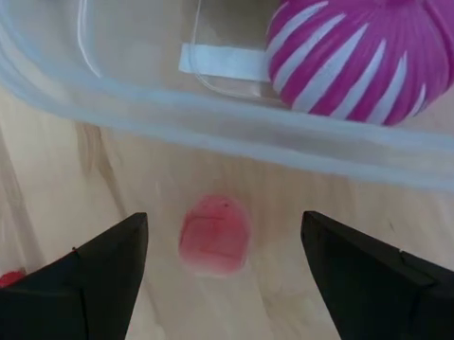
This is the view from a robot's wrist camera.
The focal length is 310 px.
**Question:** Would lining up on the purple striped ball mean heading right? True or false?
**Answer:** True

